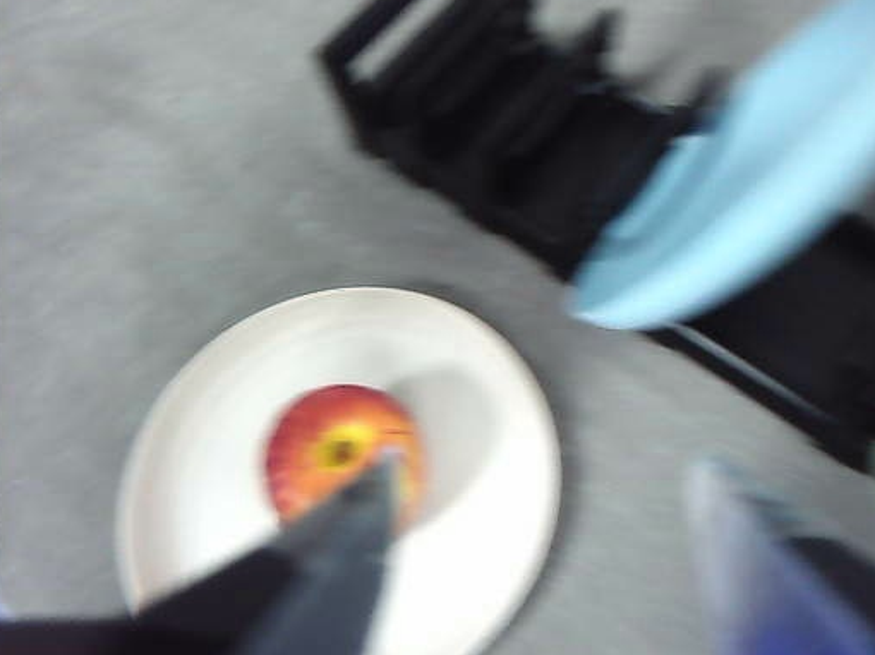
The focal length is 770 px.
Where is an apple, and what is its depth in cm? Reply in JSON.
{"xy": [333, 432], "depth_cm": 32.9}
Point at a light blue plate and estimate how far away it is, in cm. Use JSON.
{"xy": [820, 136], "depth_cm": 23.6}
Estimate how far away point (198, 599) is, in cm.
8.3
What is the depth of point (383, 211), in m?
0.447
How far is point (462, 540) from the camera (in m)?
0.369
